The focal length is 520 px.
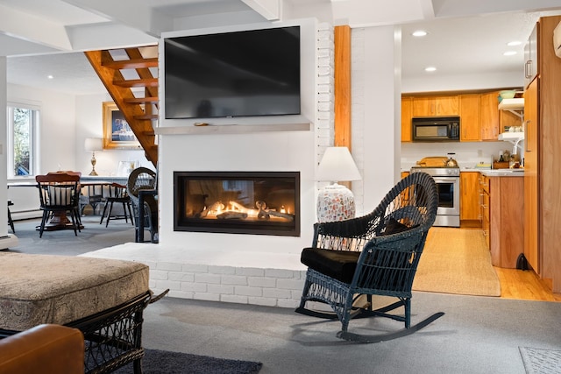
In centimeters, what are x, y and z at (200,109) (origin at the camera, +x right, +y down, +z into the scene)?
(-65, -63, 420)

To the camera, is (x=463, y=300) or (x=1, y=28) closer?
(x=463, y=300)

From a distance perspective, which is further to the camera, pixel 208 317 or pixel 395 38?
pixel 395 38

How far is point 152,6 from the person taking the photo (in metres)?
4.23

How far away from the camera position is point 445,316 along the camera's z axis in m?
3.17

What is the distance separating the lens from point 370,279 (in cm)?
269

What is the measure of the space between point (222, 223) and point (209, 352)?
1.78 metres

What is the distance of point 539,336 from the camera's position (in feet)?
9.14

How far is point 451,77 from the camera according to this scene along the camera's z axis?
798cm

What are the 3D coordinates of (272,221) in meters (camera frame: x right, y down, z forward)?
(-0.07, 0.27, 4.09)

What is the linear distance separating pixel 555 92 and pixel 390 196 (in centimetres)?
157

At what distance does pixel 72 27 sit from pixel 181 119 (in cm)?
184

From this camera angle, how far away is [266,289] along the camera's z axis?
3414 millimetres

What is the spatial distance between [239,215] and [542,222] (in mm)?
2308

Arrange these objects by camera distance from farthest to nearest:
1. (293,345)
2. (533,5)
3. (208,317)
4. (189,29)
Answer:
(189,29), (533,5), (208,317), (293,345)

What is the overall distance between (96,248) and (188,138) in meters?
2.13

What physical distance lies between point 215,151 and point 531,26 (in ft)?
11.5

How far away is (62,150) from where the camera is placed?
980 centimetres

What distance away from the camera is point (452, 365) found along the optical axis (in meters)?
2.37

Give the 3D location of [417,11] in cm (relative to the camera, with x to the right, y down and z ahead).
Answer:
(104, -132, 393)

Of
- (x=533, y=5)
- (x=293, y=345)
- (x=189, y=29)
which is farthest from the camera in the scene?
(x=189, y=29)

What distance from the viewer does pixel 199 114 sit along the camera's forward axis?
4207mm

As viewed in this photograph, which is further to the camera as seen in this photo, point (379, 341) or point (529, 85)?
point (529, 85)
